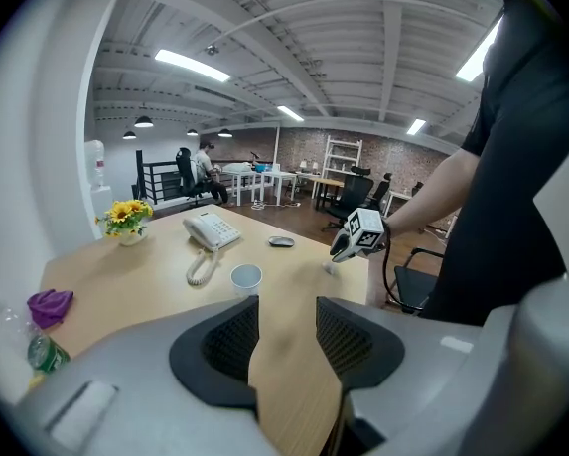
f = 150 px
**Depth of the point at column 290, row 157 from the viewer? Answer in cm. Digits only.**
516

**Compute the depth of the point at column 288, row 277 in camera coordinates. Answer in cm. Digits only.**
45

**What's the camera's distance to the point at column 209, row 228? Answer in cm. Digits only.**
54

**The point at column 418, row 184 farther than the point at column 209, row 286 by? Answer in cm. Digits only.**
302

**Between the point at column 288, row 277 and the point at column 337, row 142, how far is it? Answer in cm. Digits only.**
491

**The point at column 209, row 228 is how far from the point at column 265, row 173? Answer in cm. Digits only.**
320

